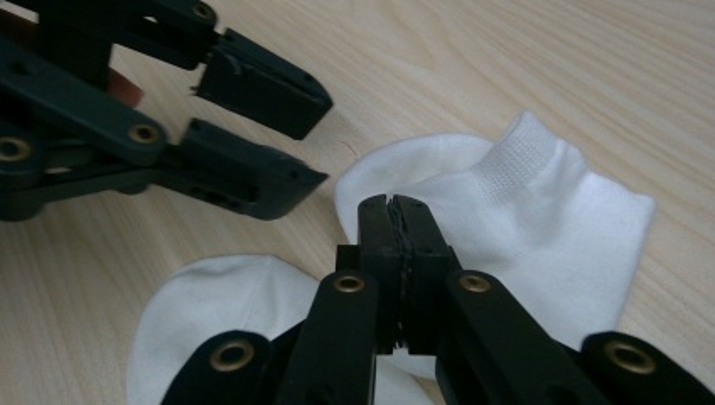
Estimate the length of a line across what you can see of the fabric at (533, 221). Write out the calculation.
Actual size ≈ 8.1 cm
Edge pixels: (380, 148), (633, 269)
Size in pixels = √((633 − 380)² + (269 − 148)²) = 280 px
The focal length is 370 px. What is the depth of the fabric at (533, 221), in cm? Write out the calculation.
Depth = focal length × actual size ÷ size in pixels = 370 × 8.1 ÷ 280 = 10.7 cm
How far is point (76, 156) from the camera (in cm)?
7.9
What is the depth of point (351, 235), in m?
0.132
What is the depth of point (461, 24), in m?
0.185
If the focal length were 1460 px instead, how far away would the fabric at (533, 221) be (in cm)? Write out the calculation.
Depth = focal length × actual size ÷ size in pixels = 1460 × 8.1 ÷ 280 = 42.2 cm
